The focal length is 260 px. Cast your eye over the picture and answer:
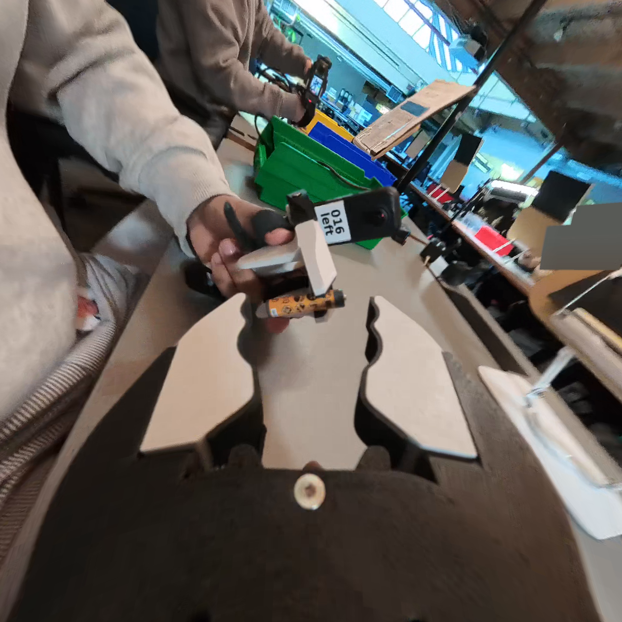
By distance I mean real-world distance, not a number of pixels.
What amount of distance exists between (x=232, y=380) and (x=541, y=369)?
2.820 m

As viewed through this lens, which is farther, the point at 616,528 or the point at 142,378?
the point at 616,528

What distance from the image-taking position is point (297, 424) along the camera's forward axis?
8.07 inches

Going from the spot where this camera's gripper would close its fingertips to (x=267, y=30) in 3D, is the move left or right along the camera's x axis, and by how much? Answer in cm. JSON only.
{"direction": "left", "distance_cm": 14.6}

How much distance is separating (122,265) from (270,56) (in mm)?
1029

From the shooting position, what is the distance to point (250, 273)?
0.210m

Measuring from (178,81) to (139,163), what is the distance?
823 mm

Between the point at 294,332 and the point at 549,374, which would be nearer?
the point at 294,332

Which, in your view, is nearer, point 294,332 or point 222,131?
point 294,332

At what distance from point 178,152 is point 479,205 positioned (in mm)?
2945

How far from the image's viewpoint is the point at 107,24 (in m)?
0.251

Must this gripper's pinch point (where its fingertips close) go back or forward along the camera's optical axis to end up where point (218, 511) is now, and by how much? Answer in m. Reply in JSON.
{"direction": "back", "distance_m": 0.098}

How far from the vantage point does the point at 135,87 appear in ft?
0.846

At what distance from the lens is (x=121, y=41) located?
0.258m

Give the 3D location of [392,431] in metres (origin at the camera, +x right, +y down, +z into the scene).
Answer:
(0.021, 0.031, 0.068)

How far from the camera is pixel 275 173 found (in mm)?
437

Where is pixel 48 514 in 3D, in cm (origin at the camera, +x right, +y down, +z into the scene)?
(-5.0, 3.9, 5.0)

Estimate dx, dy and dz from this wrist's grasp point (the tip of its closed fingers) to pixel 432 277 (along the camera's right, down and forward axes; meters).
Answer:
(0.311, -0.077, 0.519)

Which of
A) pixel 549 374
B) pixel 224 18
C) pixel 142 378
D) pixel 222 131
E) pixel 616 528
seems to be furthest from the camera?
pixel 222 131

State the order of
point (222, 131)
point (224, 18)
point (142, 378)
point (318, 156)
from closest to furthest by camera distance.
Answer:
point (142, 378) < point (318, 156) < point (224, 18) < point (222, 131)

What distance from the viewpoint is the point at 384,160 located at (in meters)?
4.108

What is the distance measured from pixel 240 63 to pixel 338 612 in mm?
1103

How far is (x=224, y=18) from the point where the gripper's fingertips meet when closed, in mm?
989

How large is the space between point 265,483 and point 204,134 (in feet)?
1.090

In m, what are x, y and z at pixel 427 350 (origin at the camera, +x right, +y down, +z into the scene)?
(0.041, 0.014, 0.093)

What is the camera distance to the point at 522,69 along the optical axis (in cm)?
497.9

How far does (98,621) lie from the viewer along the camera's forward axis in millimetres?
36
